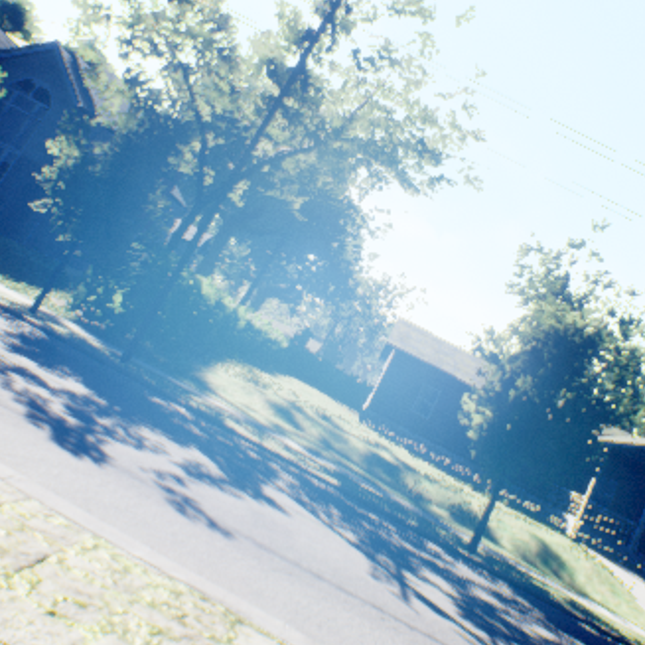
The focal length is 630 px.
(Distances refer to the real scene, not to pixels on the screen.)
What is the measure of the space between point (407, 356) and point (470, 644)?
25571mm

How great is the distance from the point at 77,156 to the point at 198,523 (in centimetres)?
1152

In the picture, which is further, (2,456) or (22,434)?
(22,434)

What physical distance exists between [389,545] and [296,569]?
4330 mm

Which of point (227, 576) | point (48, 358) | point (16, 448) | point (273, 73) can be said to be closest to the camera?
point (227, 576)

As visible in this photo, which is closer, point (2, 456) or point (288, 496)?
point (2, 456)

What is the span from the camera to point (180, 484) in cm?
846

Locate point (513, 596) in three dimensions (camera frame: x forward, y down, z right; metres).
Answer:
(12.73, 5.23, 3.79)

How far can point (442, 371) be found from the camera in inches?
1258

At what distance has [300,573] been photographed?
7424 millimetres

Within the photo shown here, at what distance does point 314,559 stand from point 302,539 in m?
0.66

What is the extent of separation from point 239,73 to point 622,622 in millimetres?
19459

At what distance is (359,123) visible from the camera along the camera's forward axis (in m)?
22.3

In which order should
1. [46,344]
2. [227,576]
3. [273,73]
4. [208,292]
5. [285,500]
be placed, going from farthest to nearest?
[208,292], [273,73], [46,344], [285,500], [227,576]

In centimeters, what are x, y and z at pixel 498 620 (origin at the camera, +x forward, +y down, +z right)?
(1003, 445, 273)

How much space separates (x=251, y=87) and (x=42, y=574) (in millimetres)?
78484

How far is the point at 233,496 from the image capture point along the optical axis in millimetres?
9264

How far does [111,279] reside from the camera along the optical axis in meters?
19.2

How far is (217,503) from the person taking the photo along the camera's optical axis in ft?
27.8

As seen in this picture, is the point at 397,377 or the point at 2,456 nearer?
the point at 2,456

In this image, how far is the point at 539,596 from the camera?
14.0m

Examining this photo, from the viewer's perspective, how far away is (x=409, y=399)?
33.1 m

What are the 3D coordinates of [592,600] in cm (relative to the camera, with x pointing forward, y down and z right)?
(1825, 770, 770)
